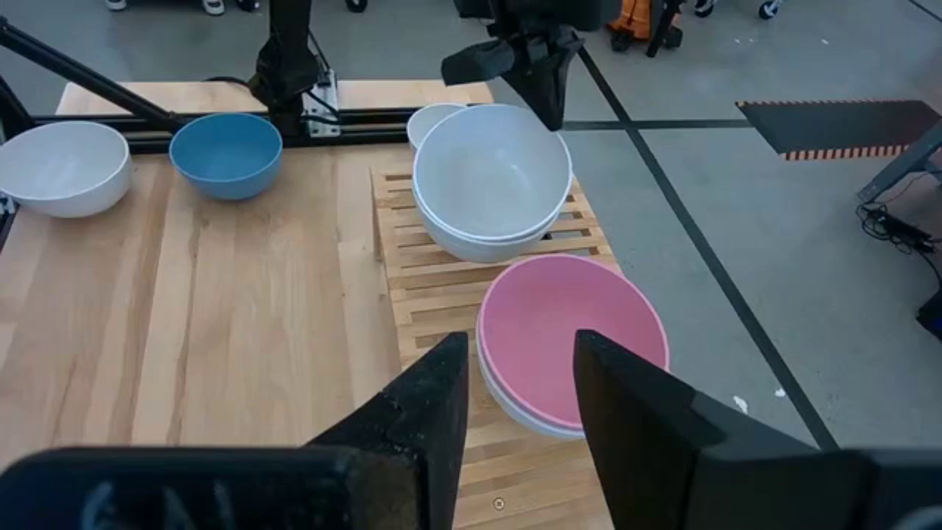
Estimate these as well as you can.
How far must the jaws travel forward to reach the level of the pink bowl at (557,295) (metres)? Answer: 0.28
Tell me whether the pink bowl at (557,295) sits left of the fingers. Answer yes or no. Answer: no
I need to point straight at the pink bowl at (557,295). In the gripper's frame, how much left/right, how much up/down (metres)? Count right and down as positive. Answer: (0.06, 0.11)
